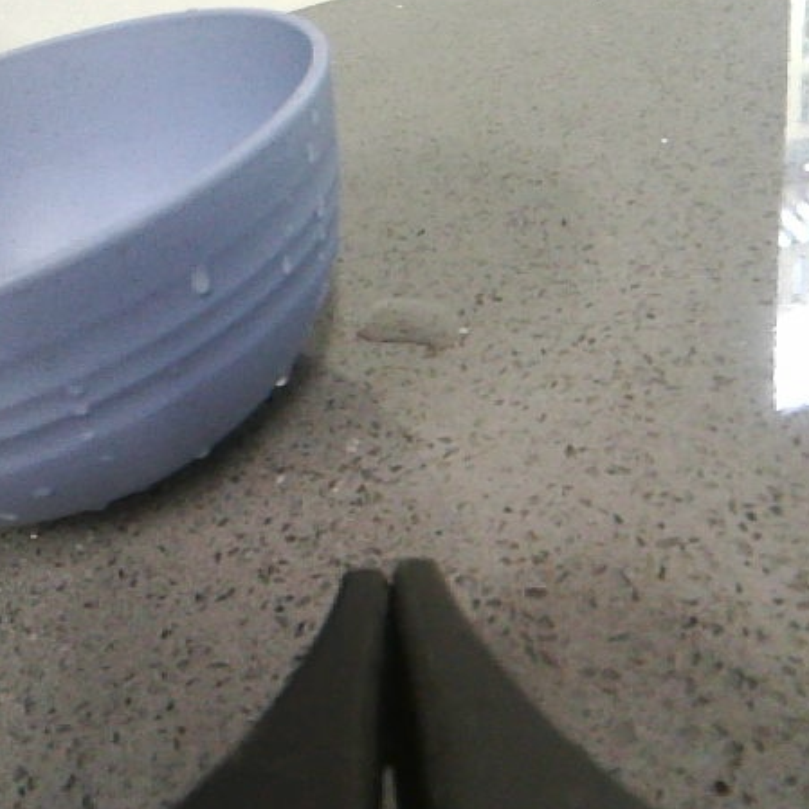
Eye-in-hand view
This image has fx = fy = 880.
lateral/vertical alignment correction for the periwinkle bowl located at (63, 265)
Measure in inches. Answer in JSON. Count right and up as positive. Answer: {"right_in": -1.8, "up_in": 1.7}
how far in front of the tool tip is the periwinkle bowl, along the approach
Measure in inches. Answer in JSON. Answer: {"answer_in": 1.0}
